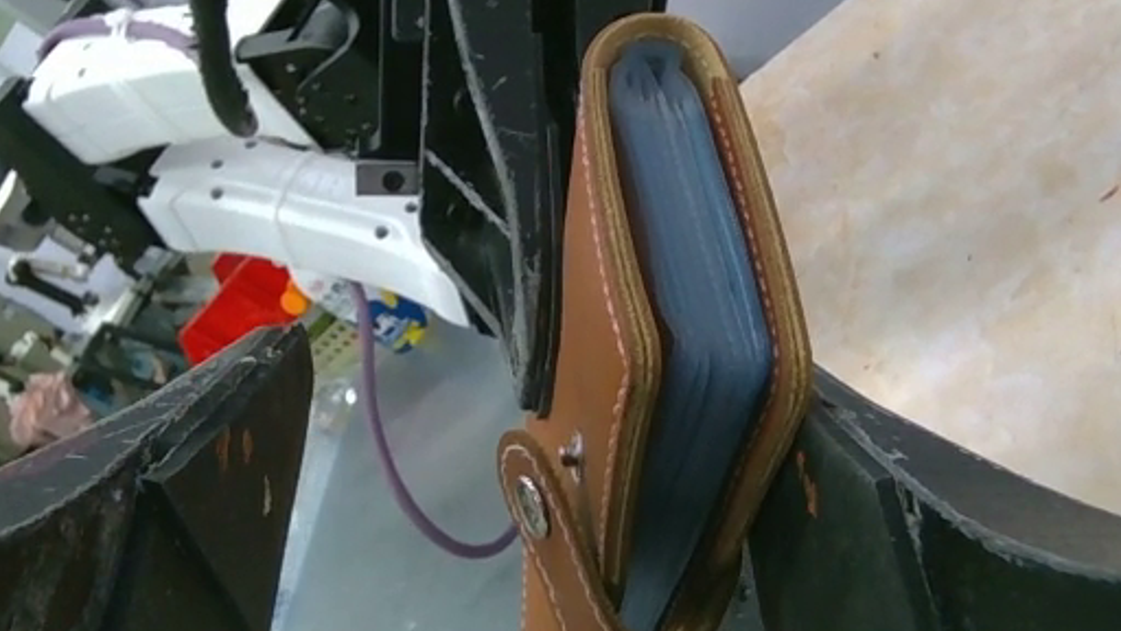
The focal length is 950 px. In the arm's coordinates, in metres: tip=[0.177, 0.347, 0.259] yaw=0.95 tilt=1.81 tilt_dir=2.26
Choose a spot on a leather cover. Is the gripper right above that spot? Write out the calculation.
Leather cover: at (570, 461)
Going straight down, the gripper lands at: (553, 377)
Offset right in the picture ≈ 0.000 m
Offset up in the picture ≈ -0.017 m
Picture right, in the arm's axes = (cos(yaw), sin(yaw)) = (cos(0.95), sin(0.95)) = (0.582, 0.813)
Picture up, in the arm's axes = (-sin(yaw), cos(yaw)) = (-0.813, 0.582)
Move = offset right × picture right + offset up × picture up = 0.000 × (0.582, 0.813) + (-0.017) × (-0.813, 0.582) = (0.014, -0.010) m
Target = tip + move = (0.177, 0.347) + (0.014, -0.010) = (0.191, 0.337) m
Length of the move = √(0.014² + (-0.010)²) = 0.017 m
Lined up (within 0.02 m)? 0.017 < 0.02, so yes
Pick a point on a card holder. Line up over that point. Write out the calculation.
Card holder: at (640, 469)
Going straight down, the gripper lands at: (553, 377)
Offset right in the picture ≈ 0.017 m
Offset up in the picture ≈ -0.034 m
Picture right, in the arm's axes = (cos(yaw), sin(yaw)) = (cos(0.95), sin(0.95)) = (0.582, 0.813)
Picture up, in the arm's axes = (-sin(yaw), cos(yaw)) = (-0.813, 0.582)
Move = offset right × picture right + offset up × picture up = 0.017 × (0.582, 0.813) + (-0.034) × (-0.813, 0.582) = (0.038, -0.006) m
Target = tip + move = (0.177, 0.347) + (0.038, -0.006) = (0.215, 0.341) m
Length of the move = √(0.038² + (-0.006)²) = 0.038 m
Already lined up (within 0.02 m)? 0.038 ≥ 0.02, so no
